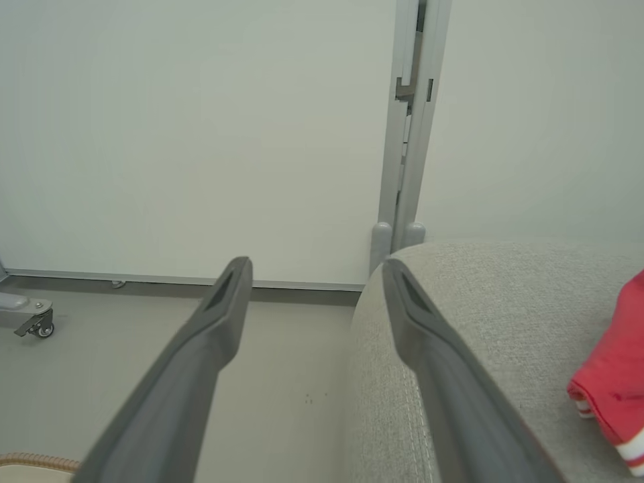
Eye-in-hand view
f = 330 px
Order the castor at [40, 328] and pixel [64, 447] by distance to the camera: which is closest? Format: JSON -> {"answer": "pixel [64, 447]"}
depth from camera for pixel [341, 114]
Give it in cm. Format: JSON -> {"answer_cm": 57.6}
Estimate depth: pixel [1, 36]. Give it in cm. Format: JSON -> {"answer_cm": 52.6}
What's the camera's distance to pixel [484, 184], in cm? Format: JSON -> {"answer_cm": 61.9}
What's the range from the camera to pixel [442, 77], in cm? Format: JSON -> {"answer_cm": 53.9}
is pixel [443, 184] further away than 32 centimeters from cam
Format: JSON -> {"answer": true}
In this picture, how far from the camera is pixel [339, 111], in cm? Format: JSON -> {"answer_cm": 57.3}
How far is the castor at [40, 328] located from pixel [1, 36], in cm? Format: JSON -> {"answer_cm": 57.7}
